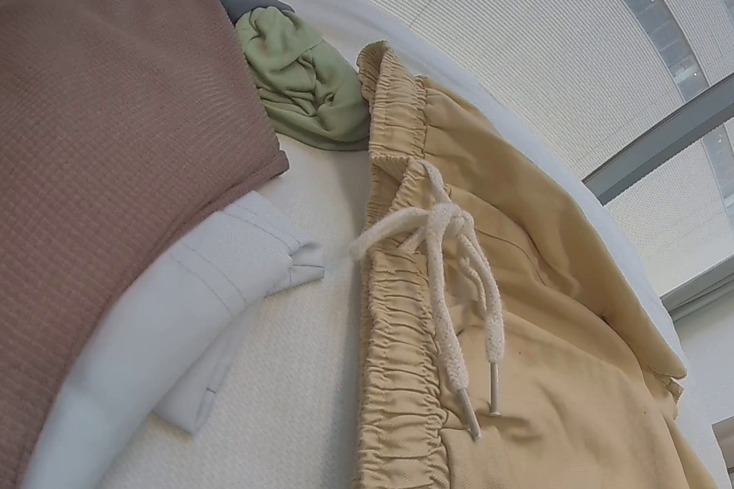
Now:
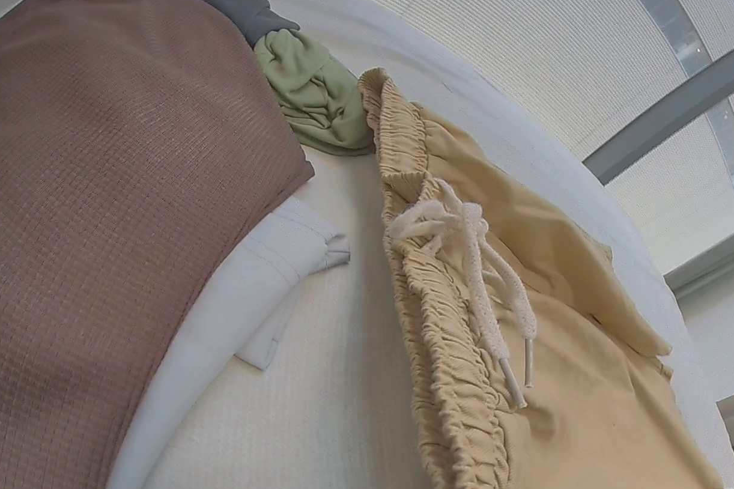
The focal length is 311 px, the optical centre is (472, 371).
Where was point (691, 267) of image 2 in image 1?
[685, 291]
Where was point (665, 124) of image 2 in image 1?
[663, 146]
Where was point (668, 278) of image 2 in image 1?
[663, 300]
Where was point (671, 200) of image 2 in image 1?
[666, 223]
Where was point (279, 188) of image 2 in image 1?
[235, 180]
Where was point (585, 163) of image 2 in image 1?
[583, 181]
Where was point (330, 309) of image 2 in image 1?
[292, 344]
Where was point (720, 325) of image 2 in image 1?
[712, 348]
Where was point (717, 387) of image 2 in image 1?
[710, 411]
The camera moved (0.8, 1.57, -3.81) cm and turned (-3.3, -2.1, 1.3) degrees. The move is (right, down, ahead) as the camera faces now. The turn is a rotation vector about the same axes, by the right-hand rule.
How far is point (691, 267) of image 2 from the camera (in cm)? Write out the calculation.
Match in image 1: (685, 291)
Lens distortion: too large to triangulate
Estimated depth: about 163.1 cm
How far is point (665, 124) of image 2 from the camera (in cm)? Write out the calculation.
Match in image 1: (663, 146)
Lens distortion: too large to triangulate
Estimated depth: about 95.9 cm
